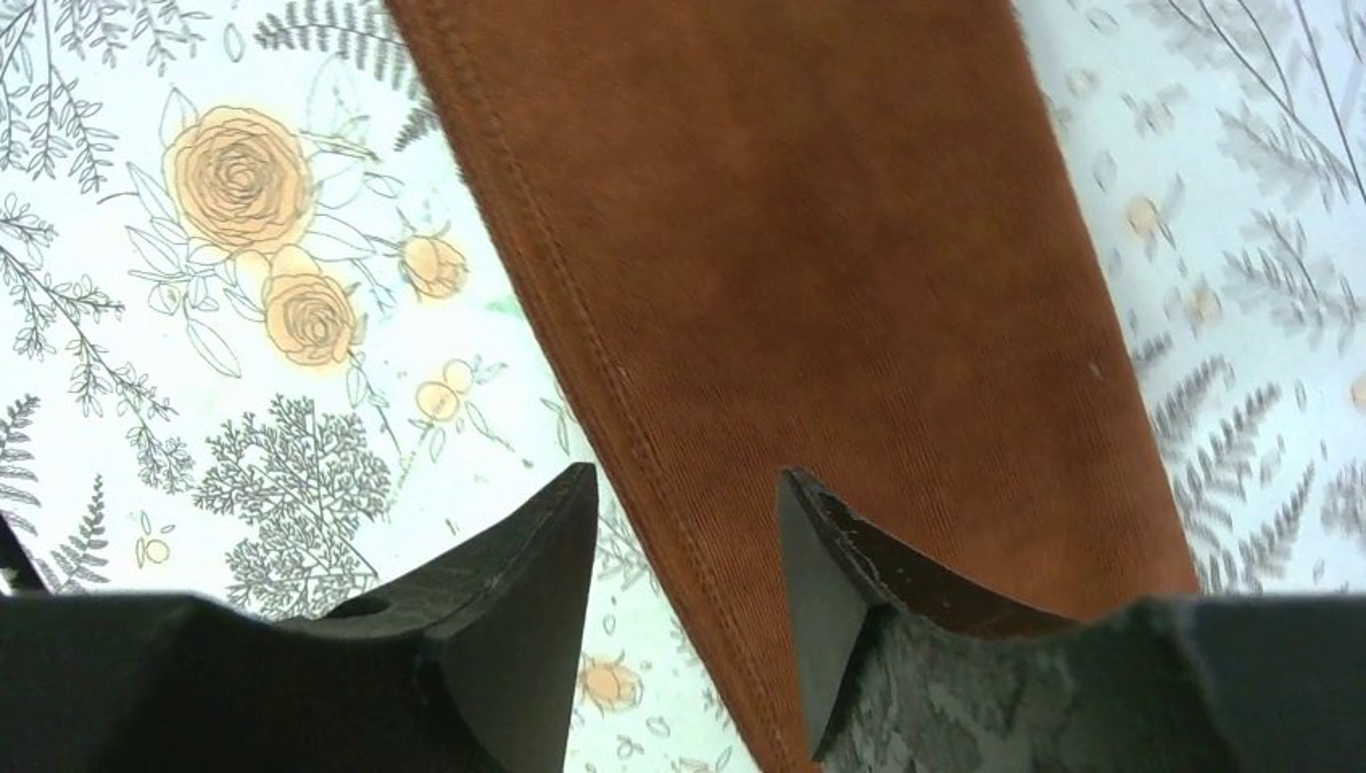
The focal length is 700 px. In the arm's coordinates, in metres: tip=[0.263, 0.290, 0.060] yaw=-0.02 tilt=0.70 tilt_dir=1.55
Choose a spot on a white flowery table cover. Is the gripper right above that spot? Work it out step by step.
White flowery table cover: pixel (287, 414)
Going straight down, the gripper lands at: (686, 424)
Error right in the picture ≈ -0.118 m
Error up in the picture ≈ 0.002 m
Picture right, in the arm's axes = (cos(yaw), sin(yaw)) = (cos(-0.02), sin(-0.02)) = (1.000, -0.020)
Picture up, in the arm's axes = (-sin(yaw), cos(yaw)) = (0.020, 1.000)
Move = error right × picture right + error up × picture up = -0.118 × (1.000, -0.020) + 0.002 × (0.020, 1.000) = (-0.118, 0.004) m
Goal = tip + move = (0.263, 0.290) + (-0.118, 0.004) = (0.145, 0.294) m
Distance to move = √((-0.118)² + 0.004²) = 0.118 m
Lined up (within 0.02 m)? 0.118 ≥ 0.02, so no
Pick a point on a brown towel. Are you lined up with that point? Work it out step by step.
Brown towel: pixel (765, 176)
Going straight down, the gripper lands at: (686, 424)
Error right in the picture ≈ 0.021 m
Error up in the picture ≈ 0.067 m
Picture right, in the arm's axes = (cos(yaw), sin(yaw)) = (cos(-0.02), sin(-0.02)) = (1.000, -0.020)
Picture up, in the arm's axes = (-sin(yaw), cos(yaw)) = (0.020, 1.000)
Move = error right × picture right + error up × picture up = 0.021 × (1.000, -0.020) + 0.067 × (0.020, 1.000) = (0.022, 0.067) m
Goal = tip + move = (0.263, 0.290) + (0.022, 0.067) = (0.285, 0.357) m
Distance to move = √(0.022² + 0.067²) = 0.071 m
Lined up (within 0.02 m)? 0.071 ≥ 0.02, so no
